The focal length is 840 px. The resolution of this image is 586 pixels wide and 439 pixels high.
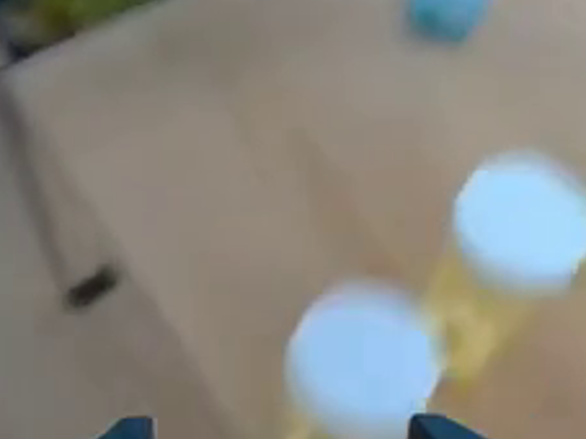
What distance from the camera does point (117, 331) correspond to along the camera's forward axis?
366 mm

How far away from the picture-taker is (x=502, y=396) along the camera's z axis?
21.0 cm

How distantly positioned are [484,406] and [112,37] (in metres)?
0.154

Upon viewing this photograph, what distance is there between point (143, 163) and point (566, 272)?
0.407 ft

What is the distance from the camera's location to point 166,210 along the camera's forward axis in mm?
229

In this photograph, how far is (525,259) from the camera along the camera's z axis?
0.158m

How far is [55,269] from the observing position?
1.243ft

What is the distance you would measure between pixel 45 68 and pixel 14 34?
14.0 centimetres

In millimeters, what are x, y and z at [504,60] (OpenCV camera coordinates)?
(64, -48, 268)

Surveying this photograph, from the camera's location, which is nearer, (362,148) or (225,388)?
(225,388)

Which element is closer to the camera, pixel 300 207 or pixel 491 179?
pixel 491 179

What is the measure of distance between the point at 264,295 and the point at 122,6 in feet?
0.701

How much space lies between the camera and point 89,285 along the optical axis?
0.376 m

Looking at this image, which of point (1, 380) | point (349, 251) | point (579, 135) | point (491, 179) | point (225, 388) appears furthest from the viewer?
point (1, 380)

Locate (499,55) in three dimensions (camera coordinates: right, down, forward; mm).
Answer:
(62, -49, 269)

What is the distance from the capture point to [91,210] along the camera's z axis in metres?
0.227

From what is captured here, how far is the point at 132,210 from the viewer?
22.8cm

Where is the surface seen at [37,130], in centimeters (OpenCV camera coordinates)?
(-7.4, -2.6, 23.9)

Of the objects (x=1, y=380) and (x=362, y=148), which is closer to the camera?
(x=362, y=148)

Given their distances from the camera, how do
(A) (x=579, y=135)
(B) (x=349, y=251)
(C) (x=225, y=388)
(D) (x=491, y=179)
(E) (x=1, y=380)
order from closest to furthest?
1. (D) (x=491, y=179)
2. (C) (x=225, y=388)
3. (B) (x=349, y=251)
4. (A) (x=579, y=135)
5. (E) (x=1, y=380)

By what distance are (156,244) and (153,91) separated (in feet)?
0.172

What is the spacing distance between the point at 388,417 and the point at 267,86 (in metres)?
0.139

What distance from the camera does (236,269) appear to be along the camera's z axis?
0.221 m
